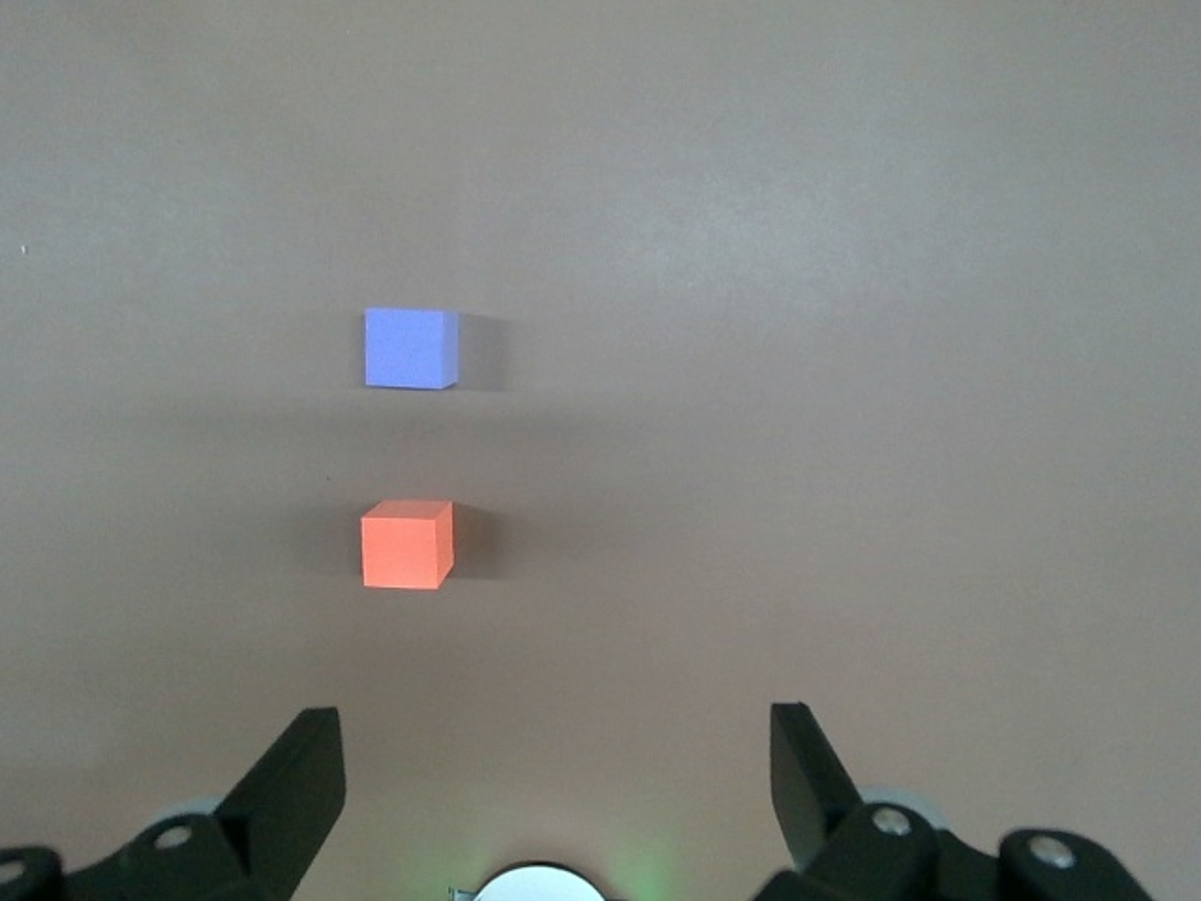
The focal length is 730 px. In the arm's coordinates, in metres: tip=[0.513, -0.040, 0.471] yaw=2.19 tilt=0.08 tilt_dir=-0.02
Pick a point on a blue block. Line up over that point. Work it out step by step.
Blue block: pixel (410, 342)
Spot straight below the gripper: (613, 423)
Offset right in the image ≈ -0.154 m
Offset up in the image ≈ 0.074 m
Image right, in the arm's axes = (cos(yaw), sin(yaw)) = (cos(2.19), sin(2.19)) = (-0.580, 0.814)
Image up, in the arm's axes = (-sin(yaw), cos(yaw)) = (-0.814, -0.580)
Move = offset right × image right + offset up × image up = -0.154 × (-0.580, 0.814) + 0.074 × (-0.814, -0.580) = (0.029, -0.168) m
New position = tip + move = (0.513, -0.040) + (0.029, -0.168) = (0.542, -0.208) m
Distance to move = √(0.029² + (-0.168)²) = 0.170 m
Already lined up (within 0.02 m)? 0.170 ≥ 0.02, so no
